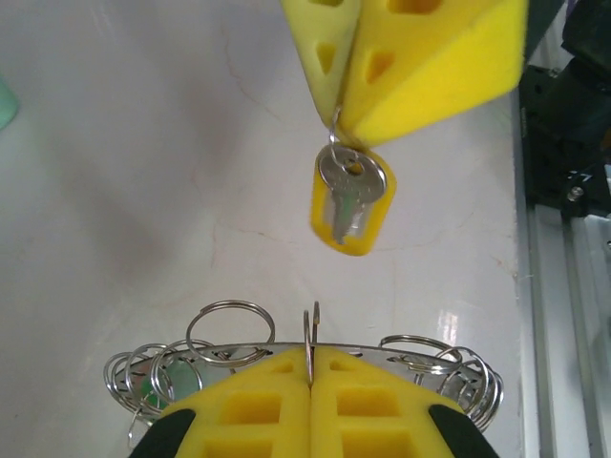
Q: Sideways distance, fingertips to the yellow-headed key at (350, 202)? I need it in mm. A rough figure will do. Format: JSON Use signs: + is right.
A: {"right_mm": 9}
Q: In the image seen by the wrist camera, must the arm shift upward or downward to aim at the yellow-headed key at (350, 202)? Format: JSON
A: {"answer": "up"}
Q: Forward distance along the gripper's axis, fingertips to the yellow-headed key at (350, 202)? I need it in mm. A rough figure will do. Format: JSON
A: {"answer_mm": 14}
